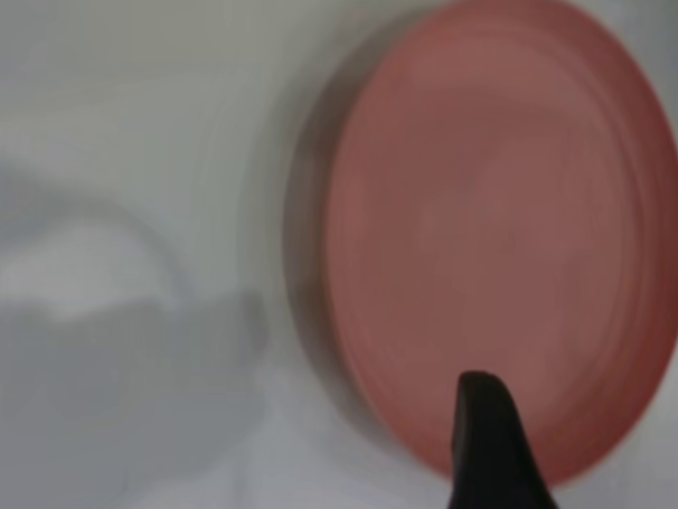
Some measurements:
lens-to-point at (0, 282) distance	0.210 m.
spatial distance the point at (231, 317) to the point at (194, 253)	0.027 m.
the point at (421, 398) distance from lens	0.285 m.
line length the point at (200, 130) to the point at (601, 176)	0.206 m.
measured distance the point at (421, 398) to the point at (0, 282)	0.165 m.
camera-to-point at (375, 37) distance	0.279 m.
